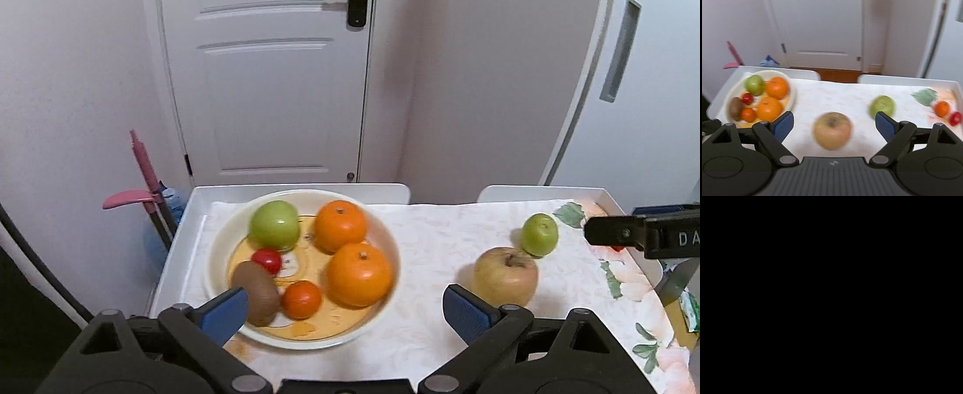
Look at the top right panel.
[INFO] width (the yellow apple located at (832, 130)): 7.1 cm
[INFO] depth reading for the yellow apple located at (832, 130): 25.3 cm
